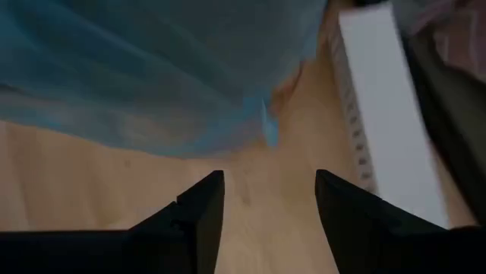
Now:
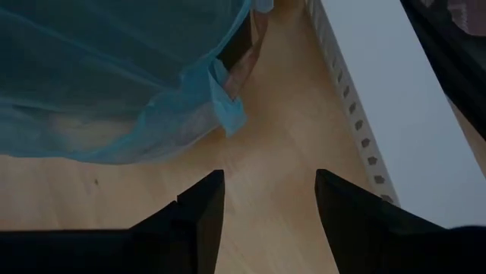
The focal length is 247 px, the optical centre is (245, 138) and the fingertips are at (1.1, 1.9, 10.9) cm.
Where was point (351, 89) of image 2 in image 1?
[354, 107]
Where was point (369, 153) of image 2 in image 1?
[361, 156]
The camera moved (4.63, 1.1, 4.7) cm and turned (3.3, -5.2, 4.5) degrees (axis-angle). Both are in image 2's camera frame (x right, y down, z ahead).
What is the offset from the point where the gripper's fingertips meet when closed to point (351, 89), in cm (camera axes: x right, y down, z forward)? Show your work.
Same point in image 1: (354, 107)
Lens distortion: small
Without the rotation = (354, 107) rotated by (-3.3, 5.2, -4.5) degrees = (379, 111)
Parallax in x = 379 - 351 = 28 px
Pixels from centre = 379 - 245 = 134 px
Depth = (focal length * move right - pixels from centre * move ahead) / parallax = (247 * 4.63 - 134 * 4.7) / 28 = (1143.61 - 629.8) / 28 = 513.81 / 28 = 18.4 cm
Right of the camera = (x - centre x) * depth / focal length = (351 - 245) * 18.4 / 247 = 7.9 cm
Down from the camera = (y - centre y) * depth / focal length = (89 - 138) * 18.4 / 247 = -3.7 cm
From the fingertips = (right, down, depth) - fingertips = (7.9, -3.7, 18.4) - (1.1, 1.9, 10.9) = (6.8, -5.6, 7.5) cm
Is that point where the fingertips would close? no
